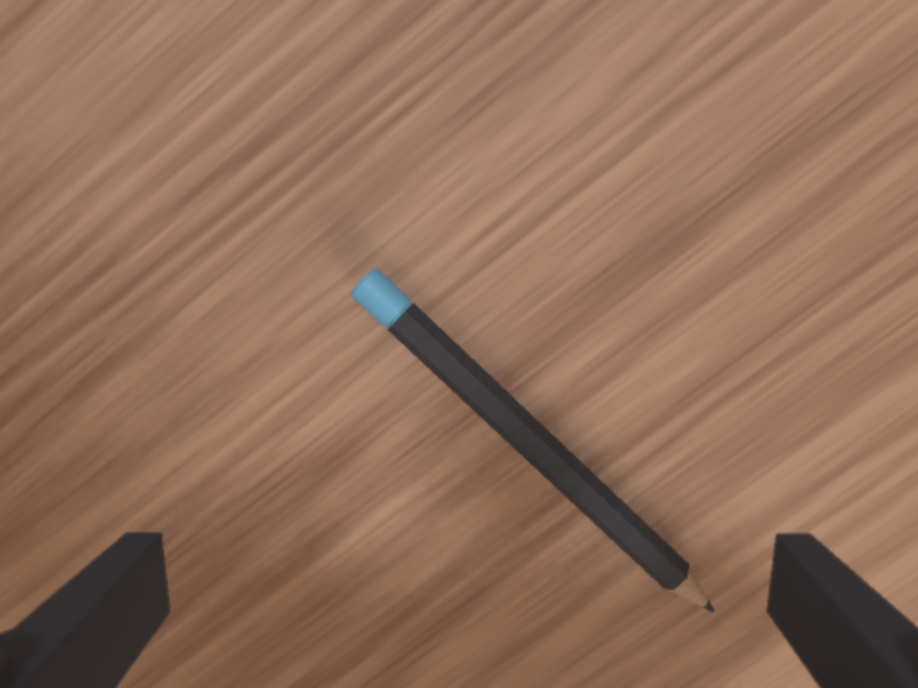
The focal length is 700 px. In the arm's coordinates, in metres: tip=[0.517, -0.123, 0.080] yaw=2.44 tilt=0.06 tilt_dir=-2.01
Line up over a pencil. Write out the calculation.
Pencil: pixel (525, 434)
Where the gripper would land: (477, 413)
Gap right in the picture ≈ 0.015 m
Gap up in the picture ≈ -0.005 m
Picture right, in the arm's axes = (cos(yaw), sin(yaw)) = (cos(2.44), sin(2.44)) = (-0.764, 0.645)
Picture up, in the arm's axes = (-sin(yaw), cos(yaw)) = (-0.645, -0.764)
Move = gap right × picture right + gap up × picture up = 0.015 × (-0.764, 0.645) + (-0.005) × (-0.645, -0.764) = (-0.008, 0.013) m
Target = tip + move = (0.517, -0.123) + (-0.008, 0.013) = (0.509, -0.110) m
Distance to move = √((-0.008)² + 0.013²) = 0.015 m
Lined up to begin with (within 0.02 m)? 0.015 < 0.02, so yes
